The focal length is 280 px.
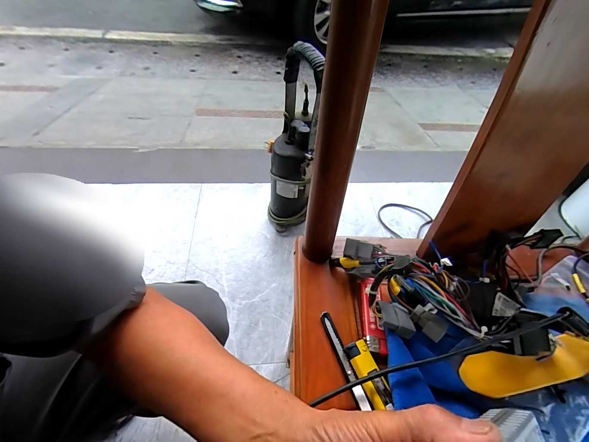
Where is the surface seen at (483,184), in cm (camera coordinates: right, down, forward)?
(18.4, -3.6, 27.6)

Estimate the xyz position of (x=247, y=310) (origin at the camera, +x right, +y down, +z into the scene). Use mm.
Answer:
(-119, 227, 718)

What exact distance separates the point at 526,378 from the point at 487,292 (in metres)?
0.096

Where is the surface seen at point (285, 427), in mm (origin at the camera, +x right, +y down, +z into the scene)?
(-6, 148, 203)

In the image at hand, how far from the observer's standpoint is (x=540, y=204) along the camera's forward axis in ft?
0.972

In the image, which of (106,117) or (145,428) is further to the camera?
(106,117)

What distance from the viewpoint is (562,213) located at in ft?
3.304

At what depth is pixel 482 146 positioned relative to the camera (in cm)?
25.3

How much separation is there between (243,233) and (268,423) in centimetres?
67.4

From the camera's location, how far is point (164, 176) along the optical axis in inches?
45.78

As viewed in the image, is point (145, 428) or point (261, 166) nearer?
point (145, 428)

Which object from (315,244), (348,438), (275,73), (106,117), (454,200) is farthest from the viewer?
(275,73)

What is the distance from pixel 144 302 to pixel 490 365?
13.88 inches

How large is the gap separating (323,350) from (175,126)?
4.296 ft

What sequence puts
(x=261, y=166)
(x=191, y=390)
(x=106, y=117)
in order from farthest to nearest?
(x=106, y=117)
(x=261, y=166)
(x=191, y=390)

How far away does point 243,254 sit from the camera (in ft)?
2.658

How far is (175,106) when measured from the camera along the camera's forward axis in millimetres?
1464

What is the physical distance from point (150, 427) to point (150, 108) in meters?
1.413

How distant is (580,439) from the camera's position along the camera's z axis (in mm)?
243

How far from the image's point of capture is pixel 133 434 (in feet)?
1.808

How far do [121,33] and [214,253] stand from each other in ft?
6.557

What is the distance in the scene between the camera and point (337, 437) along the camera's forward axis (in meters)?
0.184

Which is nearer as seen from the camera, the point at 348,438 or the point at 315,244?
the point at 348,438
